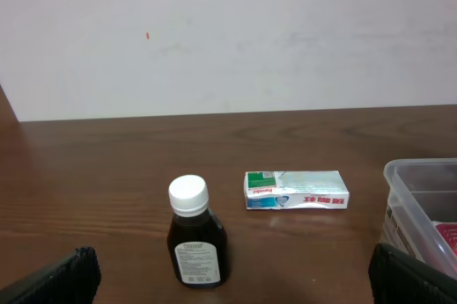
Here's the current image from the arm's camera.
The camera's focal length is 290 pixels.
At full length, the box located at column 276, row 190 measures close to 11.9 centimeters.
Side to side, the width of the box located at column 276, row 190 is about 4.6 centimeters.
Side to side, the width of the bottle is about 4.7 centimeters.
Ranking the bottle and the box located at column 276, row 190 by depth, the farther comes out as the box.
